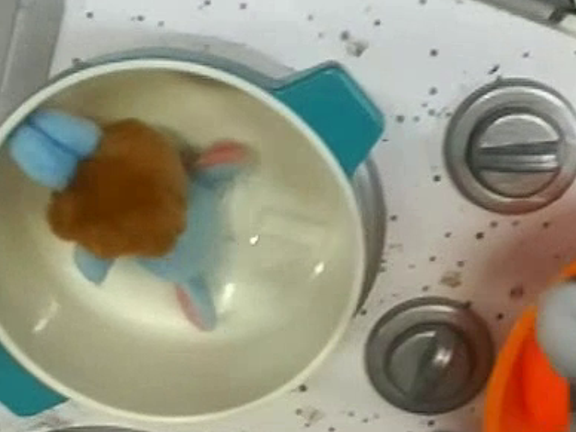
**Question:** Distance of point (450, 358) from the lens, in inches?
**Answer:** 17.5 inches from the camera.

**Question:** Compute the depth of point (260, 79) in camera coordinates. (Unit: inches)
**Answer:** 13.4 inches, roughly.

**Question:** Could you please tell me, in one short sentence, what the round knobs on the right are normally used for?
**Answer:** They are normally turned to control the heat of a stove's burners.

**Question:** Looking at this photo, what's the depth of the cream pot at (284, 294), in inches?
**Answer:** The camera is 16.2 inches from the cream pot at (284, 294).

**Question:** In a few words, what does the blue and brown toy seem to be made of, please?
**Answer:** Soft, plush fabric

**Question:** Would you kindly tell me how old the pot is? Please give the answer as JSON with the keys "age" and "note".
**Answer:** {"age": null, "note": "The pot's age can't be told from the photo."}

